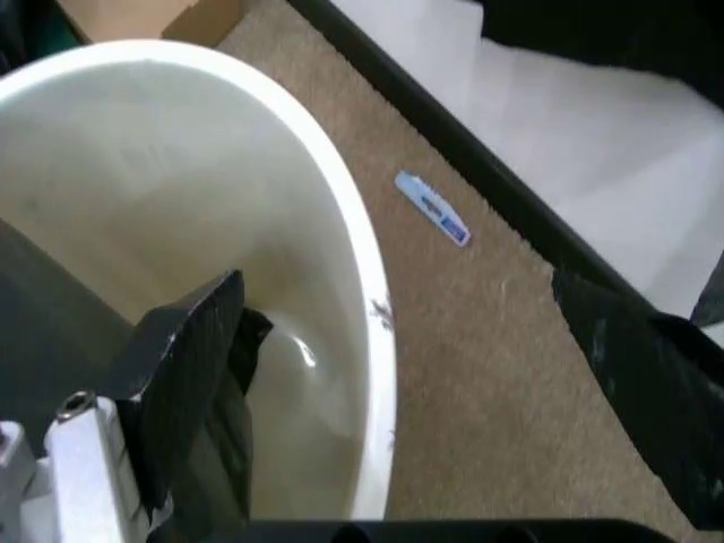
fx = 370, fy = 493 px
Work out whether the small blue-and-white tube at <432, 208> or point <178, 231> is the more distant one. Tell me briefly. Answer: The small blue-and-white tube at <432, 208>, I'd say.
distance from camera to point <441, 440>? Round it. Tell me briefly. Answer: Roughly 39 cm.
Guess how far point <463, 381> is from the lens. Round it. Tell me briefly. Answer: Its depth is about 40 cm.
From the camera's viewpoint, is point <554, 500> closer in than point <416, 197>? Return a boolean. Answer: True
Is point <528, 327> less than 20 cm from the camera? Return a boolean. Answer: False
